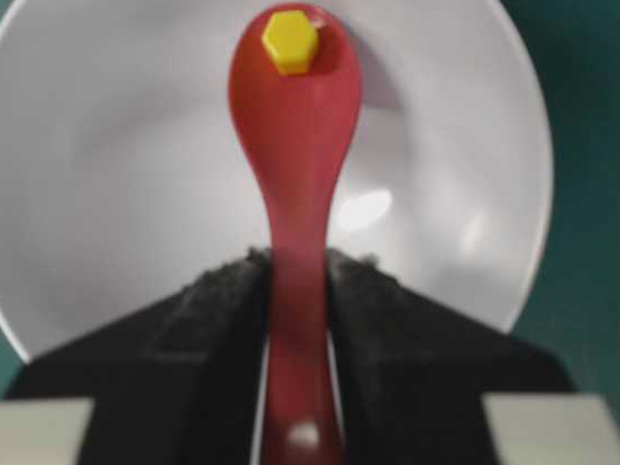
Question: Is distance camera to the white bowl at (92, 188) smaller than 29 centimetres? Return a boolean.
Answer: True

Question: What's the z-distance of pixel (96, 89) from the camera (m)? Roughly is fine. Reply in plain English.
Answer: Pixel (96, 89) has a depth from the camera of 0.22 metres.

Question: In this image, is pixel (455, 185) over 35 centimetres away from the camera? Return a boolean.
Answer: False

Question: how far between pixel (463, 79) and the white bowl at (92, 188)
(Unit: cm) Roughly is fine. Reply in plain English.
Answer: The real-world distance between pixel (463, 79) and the white bowl at (92, 188) is approximately 12 centimetres.

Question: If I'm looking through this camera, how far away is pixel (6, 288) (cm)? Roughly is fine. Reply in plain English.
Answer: The z-distance from the camera to pixel (6, 288) is 20 centimetres.

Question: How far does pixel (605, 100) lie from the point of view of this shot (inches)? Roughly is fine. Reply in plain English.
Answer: Pixel (605, 100) lies at roughly 10 inches from the camera.

